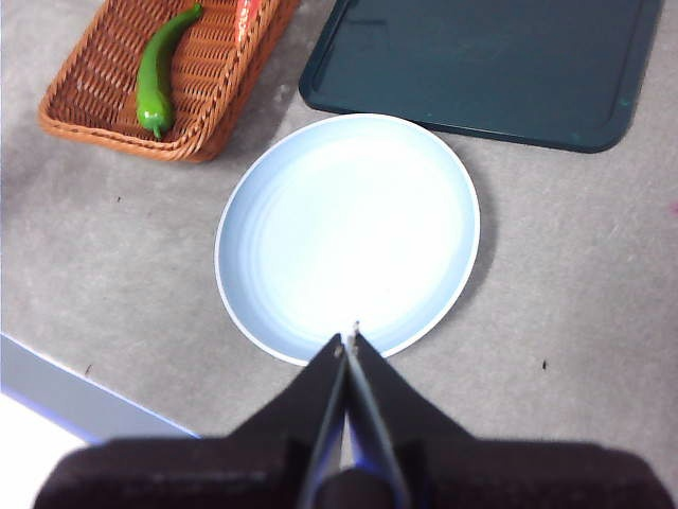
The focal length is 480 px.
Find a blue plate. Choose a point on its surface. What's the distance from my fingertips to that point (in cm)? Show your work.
Where the fingertips would meet: pixel (351, 367), depth: about 12.3 cm
Blue plate: pixel (349, 235), depth: about 36.8 cm
Forward = object depth - fingertip depth = 36.8 - 12.3 = 24.5 cm
Right of the fingertips: about 0.0 cm
Down from the fingertips: about -4.3 cm
Total distance = sqrt(forward^2 + right^2 + down^2) = sqrt(24.5^2 + 0.0^2 + (-4.3)^2) = 24.9 cm
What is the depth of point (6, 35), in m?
0.612
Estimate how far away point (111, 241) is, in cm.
43.5
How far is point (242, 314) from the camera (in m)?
0.352
